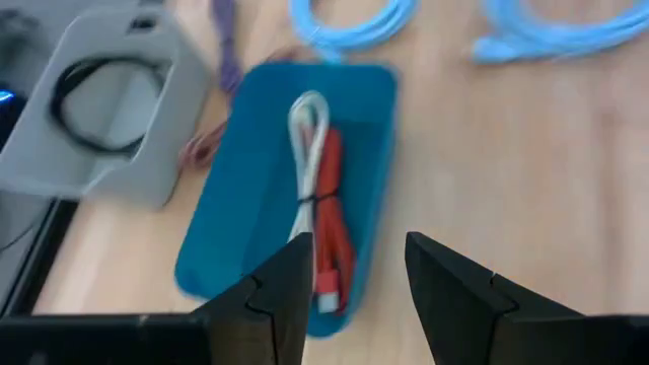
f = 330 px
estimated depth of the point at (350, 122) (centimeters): 29.7
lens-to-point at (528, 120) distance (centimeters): 25.3
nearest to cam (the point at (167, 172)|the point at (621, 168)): point at (621, 168)
